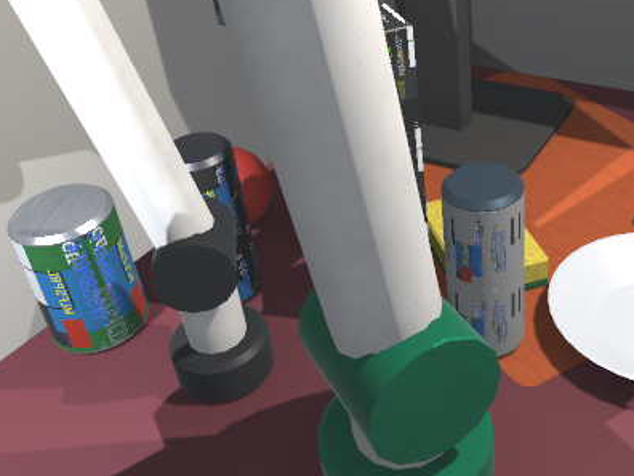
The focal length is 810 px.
Which of the can near (485, 250) and pixel (404, 340) is at the greater distance from the camera?
A) the can near (485, 250) B) pixel (404, 340)

A)

Depth comparison between pixel (473, 53) and pixel (620, 321): which is farther?
A) pixel (473, 53) B) pixel (620, 321)

A)

Quick one: depth of pixel (186, 0)?
A) 43.7 centimetres B) 69.4 centimetres C) 110.0 centimetres

C)

How far back from the lens is pixel (463, 69)?
A) 53.1 centimetres B) 76.7 centimetres

B)

Report the depth value at pixel (553, 205).
A) 69.5 centimetres B) 37.3 centimetres C) 20.0 centimetres

A)

Please tell me the depth of pixel (575, 254) as seen from the camera.
A) 130.0 centimetres B) 60.3 centimetres C) 27.9 centimetres

B)

